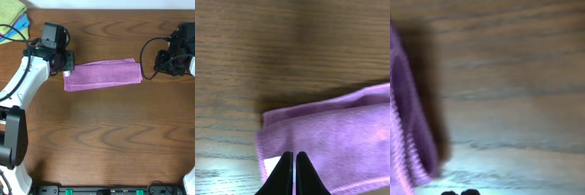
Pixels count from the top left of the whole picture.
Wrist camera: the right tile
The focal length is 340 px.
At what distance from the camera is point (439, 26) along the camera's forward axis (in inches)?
6.82

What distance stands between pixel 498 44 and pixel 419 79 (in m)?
0.046

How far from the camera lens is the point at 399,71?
17.1cm

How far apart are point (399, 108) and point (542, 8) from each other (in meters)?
0.084

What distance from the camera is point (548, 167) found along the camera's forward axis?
0.172 m

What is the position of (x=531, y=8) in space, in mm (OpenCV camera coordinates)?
(20, -42, 161)

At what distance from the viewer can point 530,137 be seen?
0.563 ft

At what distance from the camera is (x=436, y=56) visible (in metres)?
0.176

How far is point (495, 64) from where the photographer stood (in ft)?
0.557

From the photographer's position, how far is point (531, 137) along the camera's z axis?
0.172 meters

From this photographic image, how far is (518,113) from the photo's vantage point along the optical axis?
17.1cm

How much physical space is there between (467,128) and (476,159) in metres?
0.017

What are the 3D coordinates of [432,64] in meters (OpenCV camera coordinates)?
(-0.029, -0.017, 0.178)

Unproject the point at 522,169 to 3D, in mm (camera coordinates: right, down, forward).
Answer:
(17, 36, 175)

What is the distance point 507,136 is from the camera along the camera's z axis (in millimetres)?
174

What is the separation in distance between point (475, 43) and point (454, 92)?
0.091 ft

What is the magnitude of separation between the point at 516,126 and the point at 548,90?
0.024m
